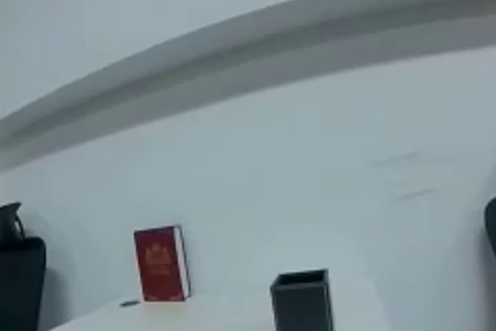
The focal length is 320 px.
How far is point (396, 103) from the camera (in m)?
0.751
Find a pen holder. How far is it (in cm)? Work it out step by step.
Position in the image: (304, 311)
Endpoints: (274, 317), (331, 311)
Span in the image = sqrt((331 - 274)^2 + (317 - 311)^2) = 57 px
Real span ≈ 8.3 cm
Distance from the camera = focal length * real span / span in the image = 320 * 8.3 / 57 = 46.6 cm
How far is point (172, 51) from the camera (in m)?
0.861
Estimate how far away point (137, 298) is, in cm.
101.9
